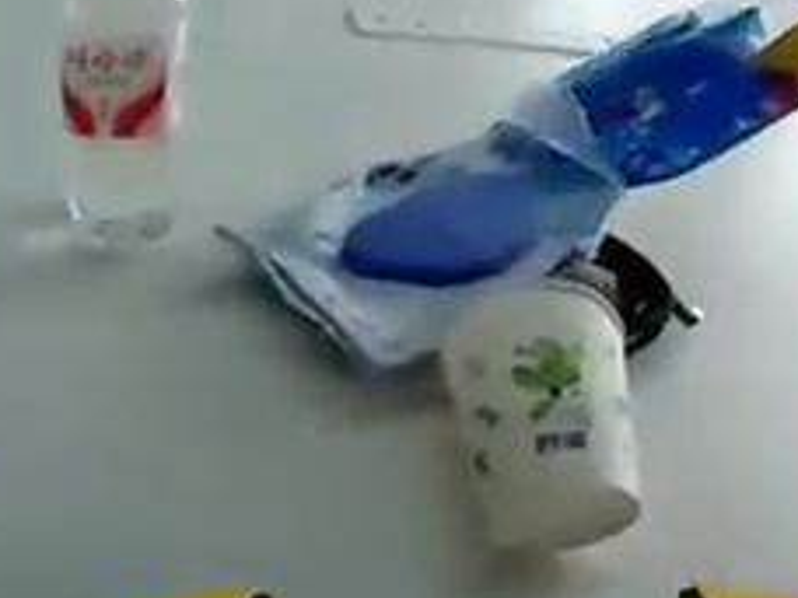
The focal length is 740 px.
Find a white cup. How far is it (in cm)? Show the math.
Location: (537, 351)
Edges: (520, 287), (572, 548)
Apparent size = sqrt((572 - 520)^2 + (548 - 287)^2) = 266 px
Real size: about 9.1 cm
Distance from the camera = focal length * real size / apparent size = 740 * 9.1 / 266 = 25.3 cm
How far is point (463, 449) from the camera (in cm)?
26.8
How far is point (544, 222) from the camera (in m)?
0.36
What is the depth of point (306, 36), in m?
0.53
